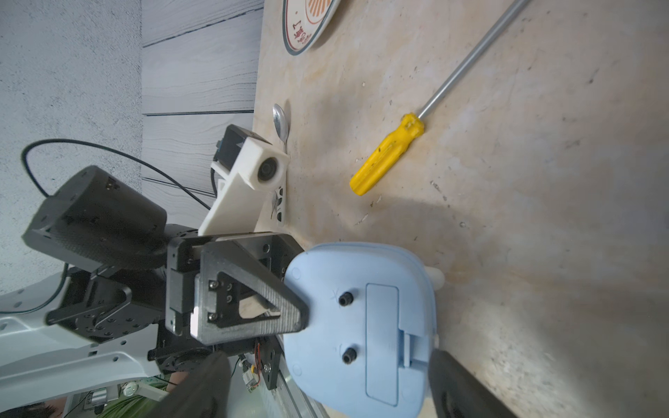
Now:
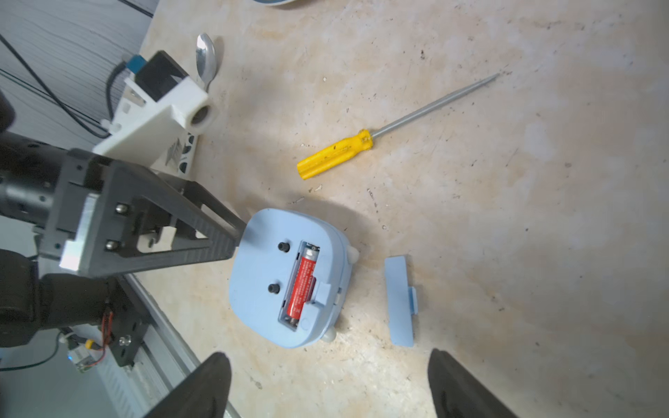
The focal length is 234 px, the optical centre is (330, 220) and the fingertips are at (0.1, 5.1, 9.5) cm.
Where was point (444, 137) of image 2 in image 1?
[524, 66]
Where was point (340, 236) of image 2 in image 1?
[411, 258]
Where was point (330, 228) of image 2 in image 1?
[395, 253]
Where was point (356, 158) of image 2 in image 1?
[409, 150]
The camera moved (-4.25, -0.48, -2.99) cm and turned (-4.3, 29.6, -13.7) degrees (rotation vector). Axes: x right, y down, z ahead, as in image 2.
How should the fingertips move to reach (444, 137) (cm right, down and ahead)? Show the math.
Match in image 1: (524, 66)
Lens distortion: small
Corrected for the turn = (524, 66) rotated by (4.3, -29.6, 13.7) degrees = (400, 110)
Shift in x = 400 - 444 = -44 px
Pixels from centre = 400 - 330 = 70 px
Depth = (focal length * move right - pixels from centre * move ahead) / shift = (234 * (-4.25) - 70 * (-2.99)) / (-44) = (-994.5 - (-209.3)) / (-44) = -785.2 / (-44) = 17.8 cm
Right of the camera ≈ 8.7 cm
Down from the camera ≈ -5.9 cm
Offset = (right, down, depth) - fingertips = (8.7, -5.9, 17.8) - (0.1, 5.1, 9.5) = (8.6, -11.0, 8.3) cm
Would the fingertips close on that exact spot? no
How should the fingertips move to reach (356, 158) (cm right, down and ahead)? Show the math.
Match in image 1: (409, 150)
Lens distortion: small
Corrected for the turn = (409, 150) rotated by (4.3, -29.6, 13.7) degrees = (302, 140)
Shift in x = 302 - 356 = -54 px
Pixels from centre = 302 - 330 = -28 px
Depth = (focal length * move right - pixels from centre * move ahead) / shift = (234 * (-4.25) - (-28) * (-2.99)) / (-54) = (-994.5 - 83.72) / (-54) = -1078.22 / (-54) = 20.0 cm
Right of the camera ≈ 2.2 cm
Down from the camera ≈ -5.0 cm
Offset = (right, down, depth) - fingertips = (2.2, -5.0, 20.0) - (0.1, 5.1, 9.5) = (2.1, -10.1, 10.5) cm
Would the fingertips close on that exact spot? no
